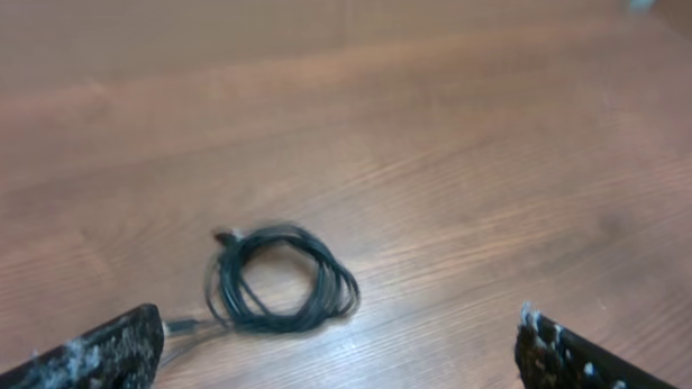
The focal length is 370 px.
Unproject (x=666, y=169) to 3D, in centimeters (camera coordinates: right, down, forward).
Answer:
(48.4, -3.8, 54.8)

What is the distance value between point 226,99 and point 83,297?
12.04 inches

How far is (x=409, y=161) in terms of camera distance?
498mm

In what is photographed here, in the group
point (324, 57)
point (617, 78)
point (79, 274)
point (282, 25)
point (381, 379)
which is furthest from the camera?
point (617, 78)

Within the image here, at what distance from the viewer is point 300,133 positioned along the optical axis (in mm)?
505

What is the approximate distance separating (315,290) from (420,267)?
0.413 feet

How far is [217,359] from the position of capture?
1.101 ft

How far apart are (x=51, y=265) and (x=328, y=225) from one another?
0.289m

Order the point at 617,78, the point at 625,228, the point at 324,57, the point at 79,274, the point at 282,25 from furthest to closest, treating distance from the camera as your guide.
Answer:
the point at 617,78
the point at 324,57
the point at 282,25
the point at 625,228
the point at 79,274

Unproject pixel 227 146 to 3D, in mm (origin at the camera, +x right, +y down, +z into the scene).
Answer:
(-155, -62, 477)

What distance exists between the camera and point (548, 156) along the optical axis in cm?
53.4

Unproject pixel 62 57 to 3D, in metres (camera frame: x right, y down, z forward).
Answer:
(-0.379, -0.182, 0.481)

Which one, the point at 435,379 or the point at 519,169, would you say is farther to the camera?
the point at 519,169

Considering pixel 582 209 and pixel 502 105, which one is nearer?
pixel 582 209

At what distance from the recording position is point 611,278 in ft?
1.415

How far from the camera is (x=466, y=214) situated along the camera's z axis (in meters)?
0.460

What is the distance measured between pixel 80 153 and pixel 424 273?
44.0cm

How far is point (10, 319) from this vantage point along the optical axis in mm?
334

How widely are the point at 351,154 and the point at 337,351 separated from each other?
0.249 m

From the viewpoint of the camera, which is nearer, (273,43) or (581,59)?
(273,43)

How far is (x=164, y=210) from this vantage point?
0.414 meters

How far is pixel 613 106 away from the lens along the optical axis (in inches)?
24.40

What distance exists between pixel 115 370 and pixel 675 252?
2.001 feet
